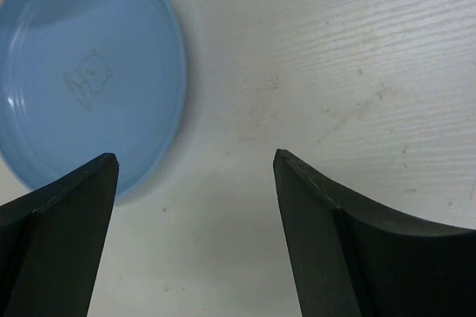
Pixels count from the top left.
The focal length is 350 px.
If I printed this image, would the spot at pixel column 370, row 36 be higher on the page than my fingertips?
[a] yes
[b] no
a
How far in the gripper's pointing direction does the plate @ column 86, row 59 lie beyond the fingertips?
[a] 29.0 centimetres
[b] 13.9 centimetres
b
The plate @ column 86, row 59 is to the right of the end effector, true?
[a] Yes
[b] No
b
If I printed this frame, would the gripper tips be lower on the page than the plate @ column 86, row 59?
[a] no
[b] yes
b
